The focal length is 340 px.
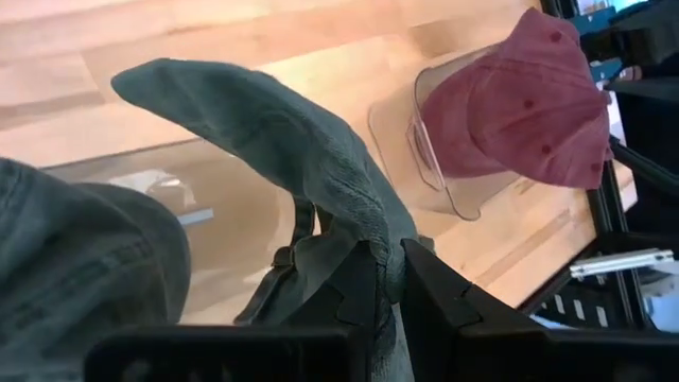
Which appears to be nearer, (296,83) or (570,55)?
(570,55)

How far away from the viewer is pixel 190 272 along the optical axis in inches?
13.12

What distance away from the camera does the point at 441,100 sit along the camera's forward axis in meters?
0.434

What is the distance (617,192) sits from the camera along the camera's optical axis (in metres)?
0.697

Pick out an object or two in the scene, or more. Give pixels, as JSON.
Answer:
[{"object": "crown", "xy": [73, 255]}, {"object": "curved brim", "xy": [265, 117]}]

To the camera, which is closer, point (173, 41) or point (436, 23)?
point (173, 41)

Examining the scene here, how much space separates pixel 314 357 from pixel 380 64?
463 millimetres

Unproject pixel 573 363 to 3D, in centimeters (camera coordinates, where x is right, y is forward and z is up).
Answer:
(2.4, 3.5, -1.7)

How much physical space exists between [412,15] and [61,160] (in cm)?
44.8

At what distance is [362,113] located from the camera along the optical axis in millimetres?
440

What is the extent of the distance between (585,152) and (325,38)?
318 mm

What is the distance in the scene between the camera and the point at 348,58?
1.409ft

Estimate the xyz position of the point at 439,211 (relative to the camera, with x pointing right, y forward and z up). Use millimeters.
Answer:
(143, 506, -25)

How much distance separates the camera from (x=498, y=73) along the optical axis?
1.191 feet

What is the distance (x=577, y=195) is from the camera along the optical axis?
0.694 meters

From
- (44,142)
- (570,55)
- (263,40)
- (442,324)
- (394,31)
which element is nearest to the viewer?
(442,324)

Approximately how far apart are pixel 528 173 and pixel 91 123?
44.2cm

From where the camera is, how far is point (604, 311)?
719 millimetres
